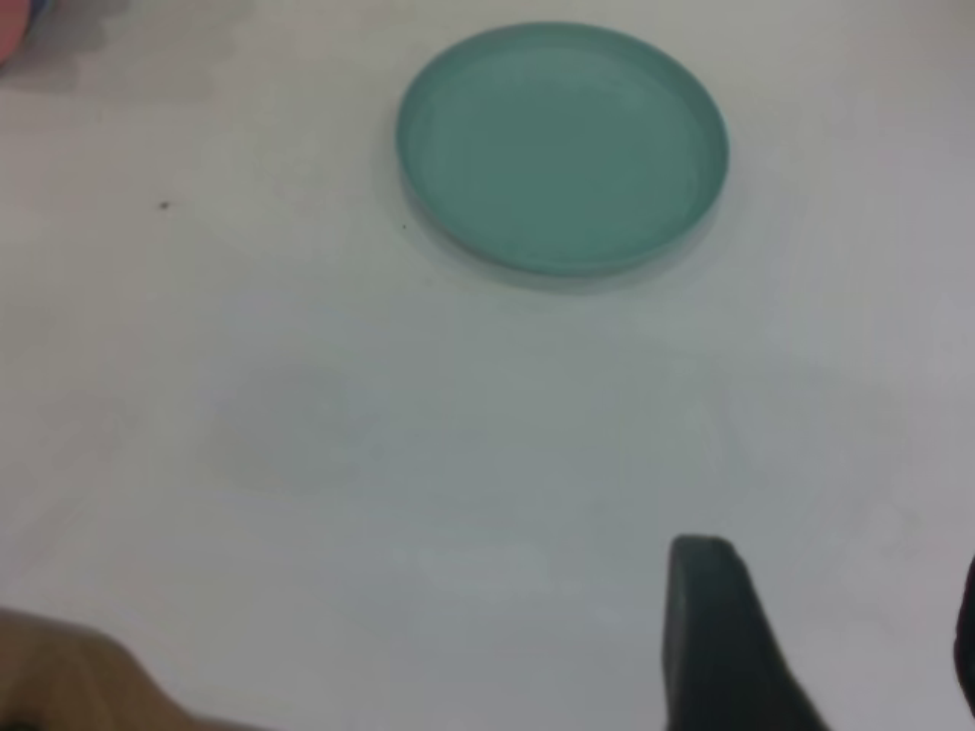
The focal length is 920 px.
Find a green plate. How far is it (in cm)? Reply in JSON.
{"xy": [564, 148], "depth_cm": 59.2}
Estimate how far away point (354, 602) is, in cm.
44.5
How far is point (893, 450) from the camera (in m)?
0.493
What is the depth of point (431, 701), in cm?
42.2
